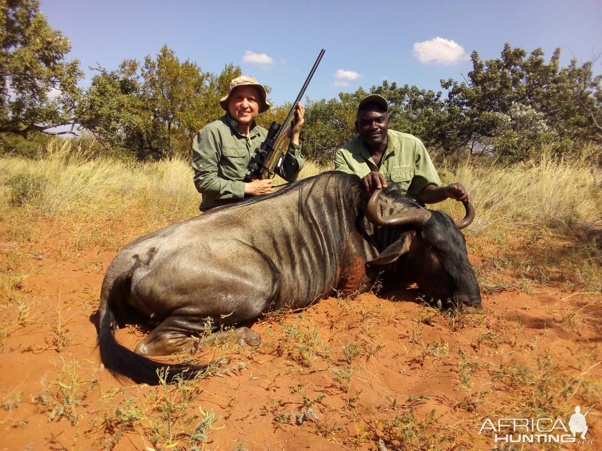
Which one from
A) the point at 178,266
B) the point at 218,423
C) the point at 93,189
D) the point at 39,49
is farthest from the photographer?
the point at 39,49

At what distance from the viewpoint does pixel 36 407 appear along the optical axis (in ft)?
6.55

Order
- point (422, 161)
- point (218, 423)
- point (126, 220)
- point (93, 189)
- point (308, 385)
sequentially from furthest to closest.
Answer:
point (93, 189) > point (126, 220) > point (422, 161) > point (308, 385) > point (218, 423)

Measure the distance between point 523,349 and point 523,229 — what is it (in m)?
4.27

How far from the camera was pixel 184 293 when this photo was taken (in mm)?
2793

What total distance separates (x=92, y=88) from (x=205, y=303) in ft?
46.3

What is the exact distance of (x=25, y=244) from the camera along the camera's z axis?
15.2 ft

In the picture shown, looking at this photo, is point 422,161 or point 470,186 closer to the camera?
point 422,161

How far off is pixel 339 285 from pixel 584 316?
222 centimetres

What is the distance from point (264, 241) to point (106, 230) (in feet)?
11.5

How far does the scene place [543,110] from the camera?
13.3m

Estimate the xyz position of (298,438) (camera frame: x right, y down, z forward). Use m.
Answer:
(-0.01, 1.15, 1.91)

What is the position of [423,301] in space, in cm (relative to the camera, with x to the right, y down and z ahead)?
(126, 78, 366)

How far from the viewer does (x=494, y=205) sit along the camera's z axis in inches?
282

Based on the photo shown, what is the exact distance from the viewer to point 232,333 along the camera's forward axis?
295 centimetres

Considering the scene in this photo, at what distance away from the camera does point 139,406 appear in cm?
204

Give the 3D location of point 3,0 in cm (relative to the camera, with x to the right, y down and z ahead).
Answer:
(-1031, -779, 1227)

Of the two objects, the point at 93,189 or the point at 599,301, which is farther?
the point at 93,189

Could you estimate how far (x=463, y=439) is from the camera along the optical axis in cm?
190

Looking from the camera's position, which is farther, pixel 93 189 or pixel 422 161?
pixel 93 189

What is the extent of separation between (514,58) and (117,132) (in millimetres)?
15905

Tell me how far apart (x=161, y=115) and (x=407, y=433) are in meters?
16.3

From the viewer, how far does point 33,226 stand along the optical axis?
5.40 metres
